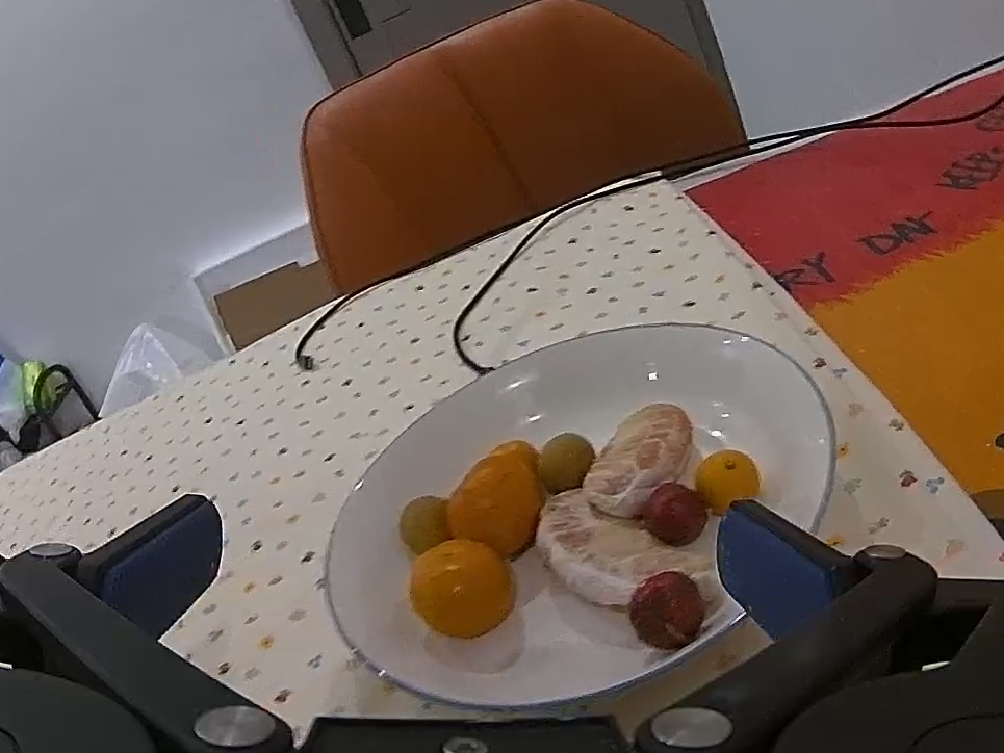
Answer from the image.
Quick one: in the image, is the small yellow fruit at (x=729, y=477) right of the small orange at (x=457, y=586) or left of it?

right

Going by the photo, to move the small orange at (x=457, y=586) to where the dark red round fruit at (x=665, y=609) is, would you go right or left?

right

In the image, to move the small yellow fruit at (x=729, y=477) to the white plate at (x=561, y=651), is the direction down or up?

down

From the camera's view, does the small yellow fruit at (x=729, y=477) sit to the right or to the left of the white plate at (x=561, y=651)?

right

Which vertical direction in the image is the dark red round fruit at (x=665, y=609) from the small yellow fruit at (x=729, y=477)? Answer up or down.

down

